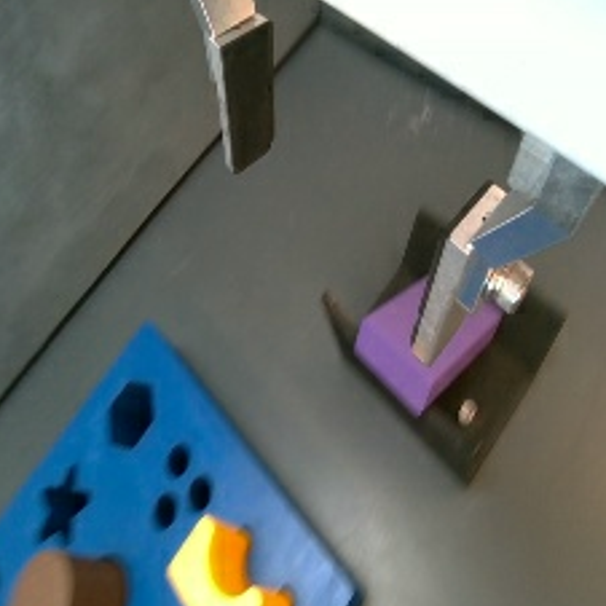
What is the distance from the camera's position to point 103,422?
1.069 feet

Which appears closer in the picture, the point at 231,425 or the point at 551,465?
the point at 551,465

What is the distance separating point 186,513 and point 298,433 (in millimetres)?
96

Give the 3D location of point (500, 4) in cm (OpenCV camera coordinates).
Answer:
(3.2, -3.6, 6.7)

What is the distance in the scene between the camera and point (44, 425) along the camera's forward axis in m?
0.403

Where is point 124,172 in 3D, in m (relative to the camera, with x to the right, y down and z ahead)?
(-0.190, -0.104, 0.449)

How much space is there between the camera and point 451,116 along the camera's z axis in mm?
409

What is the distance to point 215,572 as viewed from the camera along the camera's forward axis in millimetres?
217

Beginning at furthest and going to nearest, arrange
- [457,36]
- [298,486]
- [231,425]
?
[231,425], [298,486], [457,36]

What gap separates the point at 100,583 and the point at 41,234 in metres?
0.289

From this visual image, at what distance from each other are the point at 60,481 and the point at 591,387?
0.392m

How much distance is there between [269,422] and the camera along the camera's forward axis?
0.343 meters

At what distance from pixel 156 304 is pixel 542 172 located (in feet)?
1.271

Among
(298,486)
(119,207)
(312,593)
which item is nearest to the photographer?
(312,593)

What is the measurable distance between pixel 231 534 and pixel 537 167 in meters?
0.215

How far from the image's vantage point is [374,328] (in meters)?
0.259

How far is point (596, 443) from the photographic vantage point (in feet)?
0.902

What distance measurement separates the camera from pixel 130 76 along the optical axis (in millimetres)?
443

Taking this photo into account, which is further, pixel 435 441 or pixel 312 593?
pixel 435 441

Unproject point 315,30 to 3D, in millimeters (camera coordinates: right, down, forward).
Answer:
(15, -247, 512)

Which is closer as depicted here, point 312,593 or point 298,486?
point 312,593

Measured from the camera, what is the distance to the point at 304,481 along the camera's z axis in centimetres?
31.7

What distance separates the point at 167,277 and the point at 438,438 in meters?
0.293
